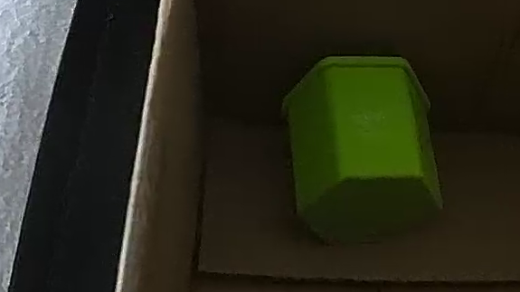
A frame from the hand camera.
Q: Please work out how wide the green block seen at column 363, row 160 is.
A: About 4.6 centimetres.
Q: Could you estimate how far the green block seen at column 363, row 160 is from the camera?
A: About 20.1 centimetres.
